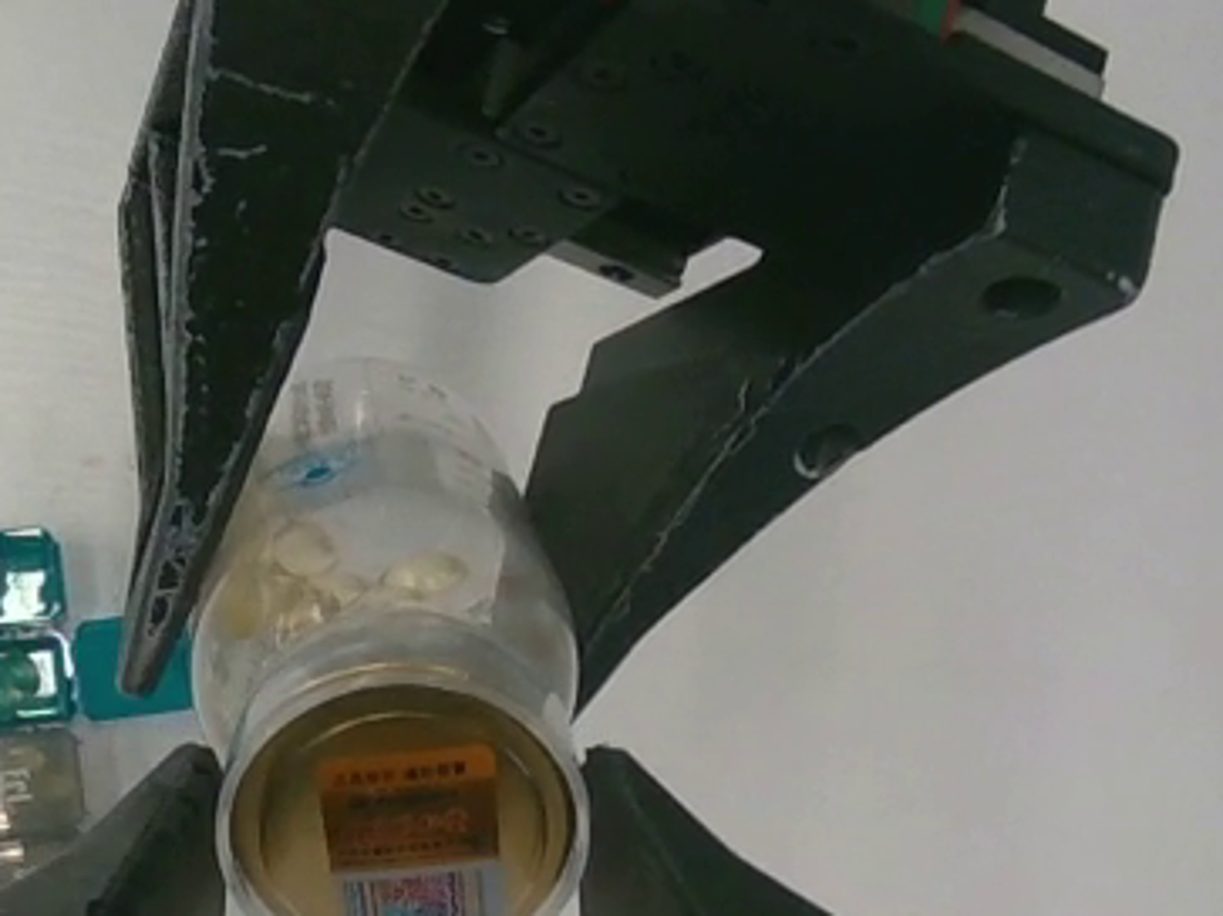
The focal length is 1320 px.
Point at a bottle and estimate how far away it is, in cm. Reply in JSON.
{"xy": [389, 655], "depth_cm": 13.5}
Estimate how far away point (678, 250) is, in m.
0.21
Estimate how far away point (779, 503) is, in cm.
17.4
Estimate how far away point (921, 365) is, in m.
0.15
